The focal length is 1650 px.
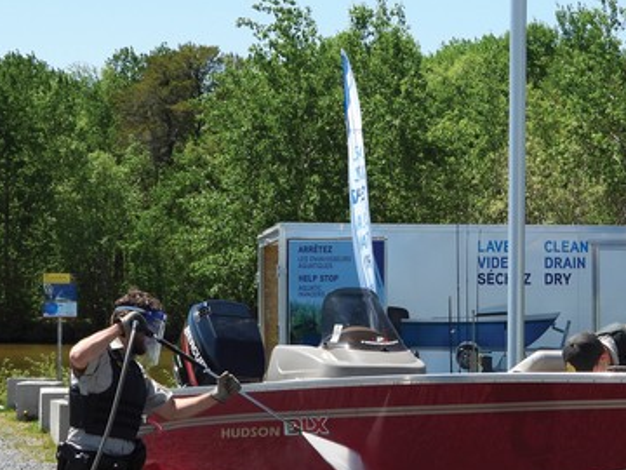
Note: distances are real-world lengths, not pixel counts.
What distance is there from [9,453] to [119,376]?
13.7m

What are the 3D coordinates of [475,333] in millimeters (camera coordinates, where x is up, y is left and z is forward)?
(-1108, -1834, 18514)

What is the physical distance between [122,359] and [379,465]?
1384mm

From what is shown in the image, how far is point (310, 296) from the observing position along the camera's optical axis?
18448mm

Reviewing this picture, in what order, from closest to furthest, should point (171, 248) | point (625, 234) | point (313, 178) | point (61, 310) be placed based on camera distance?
point (625, 234), point (61, 310), point (313, 178), point (171, 248)

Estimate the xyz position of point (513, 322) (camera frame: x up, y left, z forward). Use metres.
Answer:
(-0.59, -1.36, 11.07)

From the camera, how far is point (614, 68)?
135 ft

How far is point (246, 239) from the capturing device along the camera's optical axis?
4118 cm

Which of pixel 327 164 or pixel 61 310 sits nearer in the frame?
pixel 61 310

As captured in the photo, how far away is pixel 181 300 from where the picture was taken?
78.5 meters

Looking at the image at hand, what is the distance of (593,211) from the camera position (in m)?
41.7

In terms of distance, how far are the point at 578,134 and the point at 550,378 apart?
34.2 m

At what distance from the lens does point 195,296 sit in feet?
204

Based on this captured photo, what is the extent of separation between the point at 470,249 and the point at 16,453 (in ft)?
20.5

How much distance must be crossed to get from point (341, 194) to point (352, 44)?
16.3 ft

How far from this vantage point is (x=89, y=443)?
7.25 m

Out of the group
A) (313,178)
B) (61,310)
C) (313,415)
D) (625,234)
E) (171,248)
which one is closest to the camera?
(313,415)

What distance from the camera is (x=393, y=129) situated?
43.3m

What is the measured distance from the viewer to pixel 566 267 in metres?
18.9

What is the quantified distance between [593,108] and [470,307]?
2195cm

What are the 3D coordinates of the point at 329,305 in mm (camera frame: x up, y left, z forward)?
(-396, -93, 9256)

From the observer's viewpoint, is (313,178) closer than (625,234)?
No

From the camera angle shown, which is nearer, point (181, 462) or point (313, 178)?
point (181, 462)
